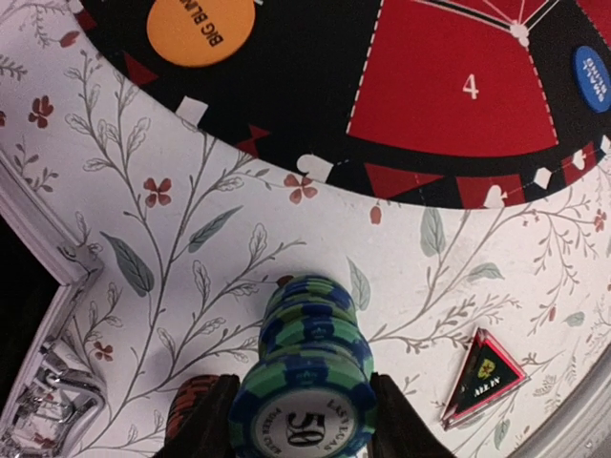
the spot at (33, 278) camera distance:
10 cm
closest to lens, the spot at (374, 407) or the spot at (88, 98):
the spot at (374, 407)
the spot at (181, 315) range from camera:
14 cm
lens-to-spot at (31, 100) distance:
12 cm
